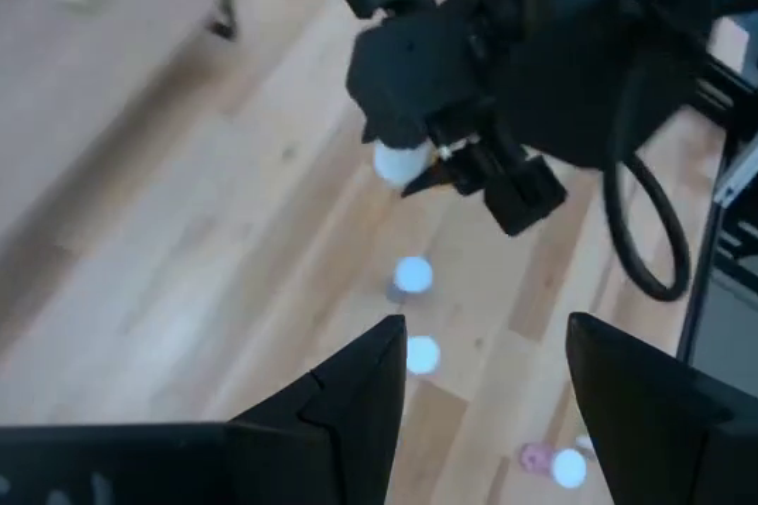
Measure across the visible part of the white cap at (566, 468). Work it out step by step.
True size ~ 2.7 cm
Edge pixels: (551, 468), (586, 468)
Size in pixels = 586 - 551 = 35 px
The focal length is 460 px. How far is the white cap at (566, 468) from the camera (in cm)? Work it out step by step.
Distance from the camera = focal length * true size / size in pixels = 460 * 2.7 / 35 = 35.5 cm
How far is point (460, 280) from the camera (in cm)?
41.2
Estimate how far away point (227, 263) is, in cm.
35.6
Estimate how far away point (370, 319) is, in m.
0.378
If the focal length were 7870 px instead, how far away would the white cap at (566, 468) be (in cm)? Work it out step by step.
Distance from the camera = focal length * true size / size in pixels = 7870 * 2.7 / 35 = 607.1 cm
